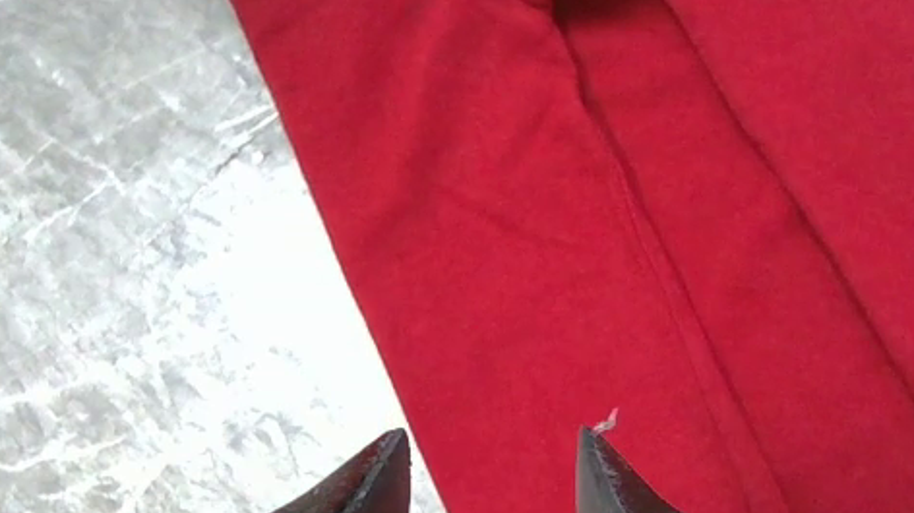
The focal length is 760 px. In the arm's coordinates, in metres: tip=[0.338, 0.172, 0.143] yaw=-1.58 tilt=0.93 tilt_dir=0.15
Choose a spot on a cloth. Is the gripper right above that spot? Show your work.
Cloth: pixel (748, 175)
Spot straight below the gripper: (578, 421)
Gap right in the picture ≈ 0.059 m
Gap up in the picture ≈ 0.085 m
Picture right, in the arm's axes = (cos(yaw), sin(yaw)) = (cos(-1.58), sin(-1.58)) = (-0.009, -1.000)
Picture up, in the arm's axes = (-sin(yaw), cos(yaw)) = (1.000, -0.009)
Move = gap right × picture right + gap up × picture up = 0.059 × (-0.009, -1.000) + 0.085 × (1.000, -0.009) = (0.084, -0.060) m
Goal = tip + move = (0.338, 0.172) + (0.084, -0.060) = (0.422, 0.112) m
Length of the move = √(0.084² + (-0.060)²) = 0.103 m
Lined up (within 0.02 m)? 0.103 ≥ 0.02, so no
